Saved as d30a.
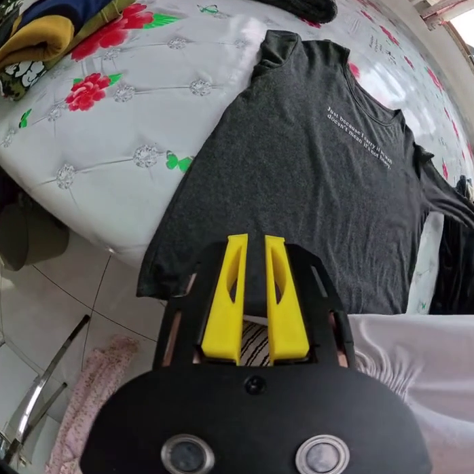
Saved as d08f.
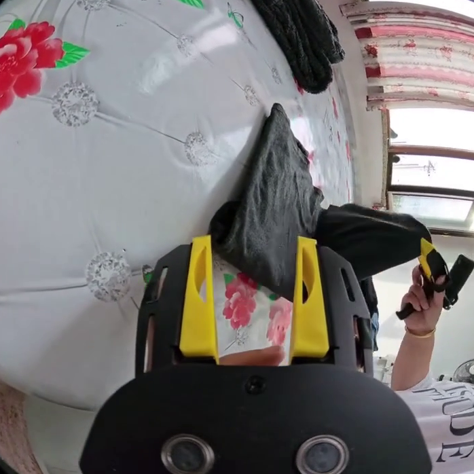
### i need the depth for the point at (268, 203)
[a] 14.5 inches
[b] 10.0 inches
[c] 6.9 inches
[b] 10.0 inches

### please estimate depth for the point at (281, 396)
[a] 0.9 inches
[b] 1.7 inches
[b] 1.7 inches

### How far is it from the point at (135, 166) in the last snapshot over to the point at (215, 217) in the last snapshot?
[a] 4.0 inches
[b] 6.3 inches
[a] 4.0 inches

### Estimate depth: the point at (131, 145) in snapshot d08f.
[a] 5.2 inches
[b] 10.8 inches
[a] 5.2 inches

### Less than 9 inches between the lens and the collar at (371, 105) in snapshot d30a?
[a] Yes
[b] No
[b] No

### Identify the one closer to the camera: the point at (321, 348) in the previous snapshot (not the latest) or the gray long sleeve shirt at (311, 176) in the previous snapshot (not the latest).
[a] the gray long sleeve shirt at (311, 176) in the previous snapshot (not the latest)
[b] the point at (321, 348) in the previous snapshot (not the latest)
[b] the point at (321, 348) in the previous snapshot (not the latest)

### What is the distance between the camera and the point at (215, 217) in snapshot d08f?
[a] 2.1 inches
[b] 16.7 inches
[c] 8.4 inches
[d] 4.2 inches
[c] 8.4 inches

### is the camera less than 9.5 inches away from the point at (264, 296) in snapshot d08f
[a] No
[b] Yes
[a] No

